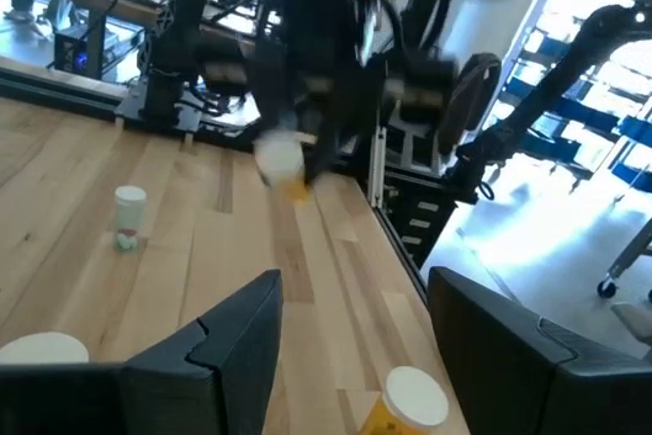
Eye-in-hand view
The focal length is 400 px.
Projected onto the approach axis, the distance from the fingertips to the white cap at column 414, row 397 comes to 11.2 cm.
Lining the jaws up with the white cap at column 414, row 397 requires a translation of 5.4 cm to the right and 14.9 cm down.
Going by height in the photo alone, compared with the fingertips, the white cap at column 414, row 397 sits lower.
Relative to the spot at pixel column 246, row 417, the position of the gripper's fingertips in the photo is higher.
